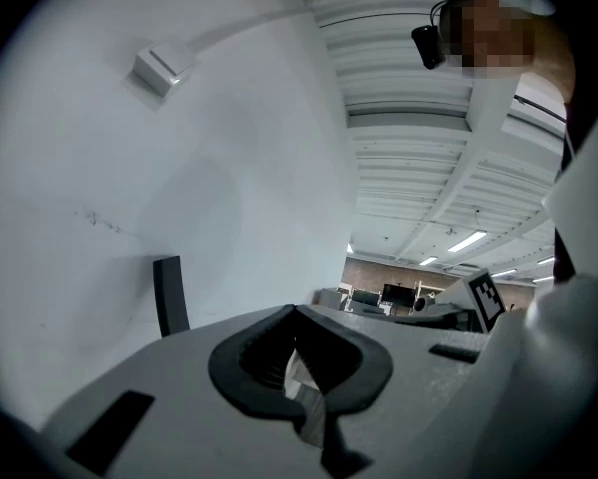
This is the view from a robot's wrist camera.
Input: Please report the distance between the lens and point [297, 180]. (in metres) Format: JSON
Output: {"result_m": 0.588}
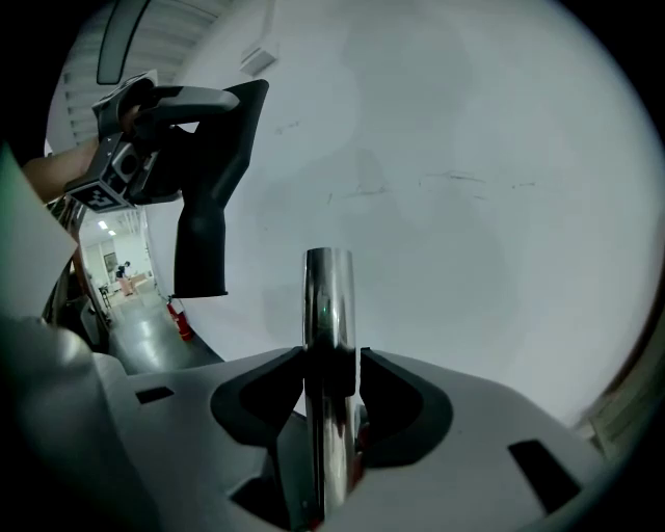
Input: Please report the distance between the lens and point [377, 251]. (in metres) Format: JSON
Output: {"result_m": 0.234}
